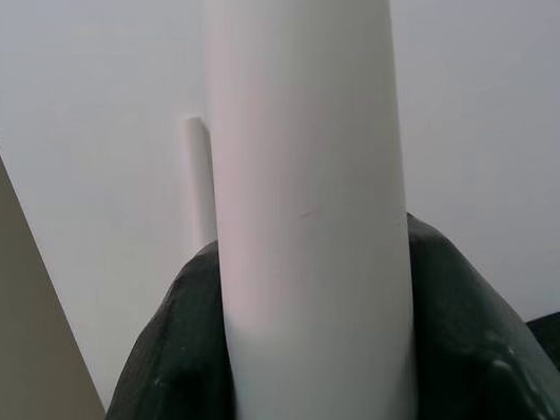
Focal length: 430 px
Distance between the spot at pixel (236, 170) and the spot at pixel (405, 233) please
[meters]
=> Around 0.027 meters.
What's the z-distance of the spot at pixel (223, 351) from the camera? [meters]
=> Around 0.063 meters.
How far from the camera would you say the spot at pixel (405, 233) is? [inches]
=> Around 2.6 inches.
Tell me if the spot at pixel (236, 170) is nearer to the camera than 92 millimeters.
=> Yes.
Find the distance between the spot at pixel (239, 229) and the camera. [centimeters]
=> Around 6.3 centimeters.
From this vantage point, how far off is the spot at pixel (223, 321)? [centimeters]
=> Around 6.5 centimeters.
